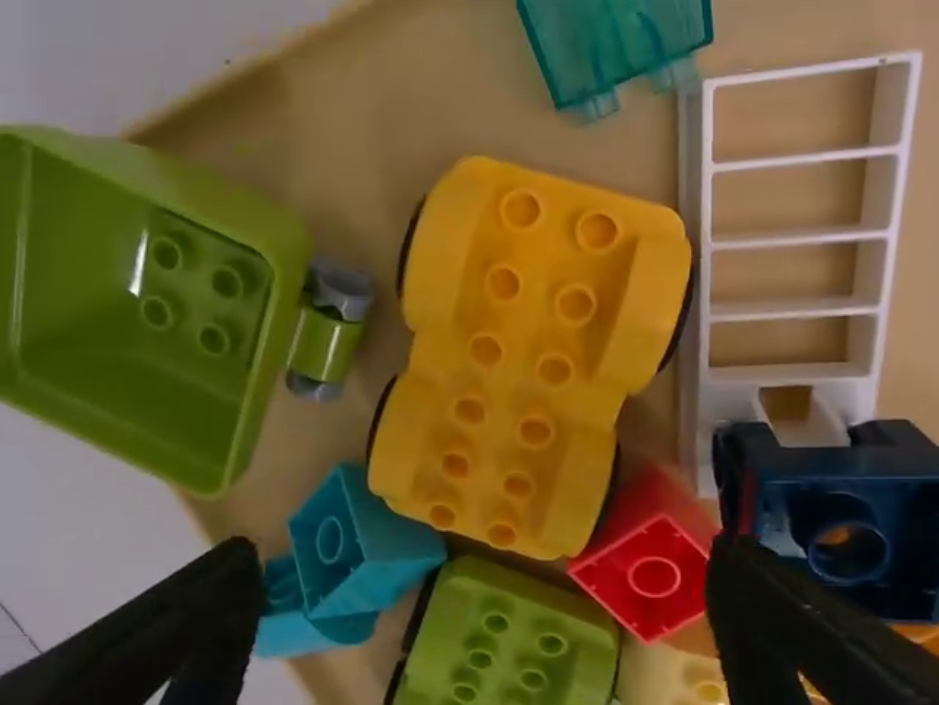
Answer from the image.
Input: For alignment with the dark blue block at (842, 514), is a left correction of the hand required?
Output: no
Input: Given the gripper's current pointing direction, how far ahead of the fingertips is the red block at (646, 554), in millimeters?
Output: 35mm
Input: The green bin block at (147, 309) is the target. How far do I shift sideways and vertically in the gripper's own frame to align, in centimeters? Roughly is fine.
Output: left: 8cm and up: 2cm
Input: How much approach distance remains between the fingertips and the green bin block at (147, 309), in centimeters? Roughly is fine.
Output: 6cm
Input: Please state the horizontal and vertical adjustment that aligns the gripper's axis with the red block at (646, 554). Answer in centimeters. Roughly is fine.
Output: right: 4cm and down: 3cm
